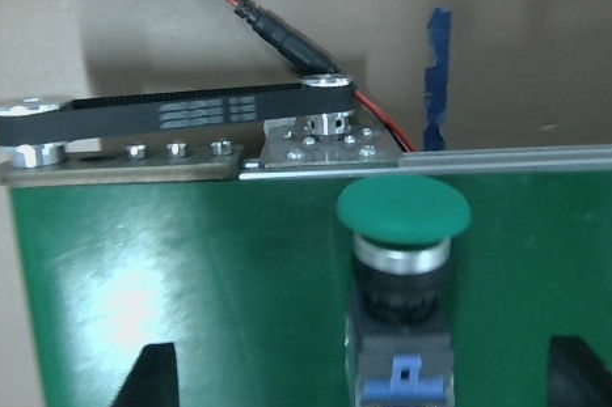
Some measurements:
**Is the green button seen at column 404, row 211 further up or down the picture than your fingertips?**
Up.

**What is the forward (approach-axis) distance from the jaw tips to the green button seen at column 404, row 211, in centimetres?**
3 centimetres.

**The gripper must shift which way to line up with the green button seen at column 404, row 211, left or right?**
Right.

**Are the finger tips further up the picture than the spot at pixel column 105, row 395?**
Yes.

